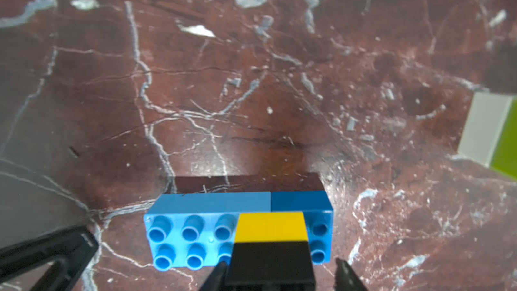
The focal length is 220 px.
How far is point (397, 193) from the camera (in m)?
0.132
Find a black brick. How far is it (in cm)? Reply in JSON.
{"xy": [271, 263], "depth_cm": 7.6}
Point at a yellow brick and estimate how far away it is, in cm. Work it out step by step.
Location: (270, 226)
Endpoints: (236, 227), (305, 226)
Span in the image = sqrt((305 - 236)^2 + (227 - 226)^2) = 69 px
Physical span ≈ 2.8 cm
Depth = focal length * physical span / span in the image = 220 * 2.8 / 69 = 8.9 cm
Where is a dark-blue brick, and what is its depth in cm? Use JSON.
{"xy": [299, 200], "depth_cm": 11.8}
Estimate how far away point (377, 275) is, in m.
0.152
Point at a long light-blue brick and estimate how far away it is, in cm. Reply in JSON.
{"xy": [193, 221], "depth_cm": 10.7}
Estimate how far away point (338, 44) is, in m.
0.105
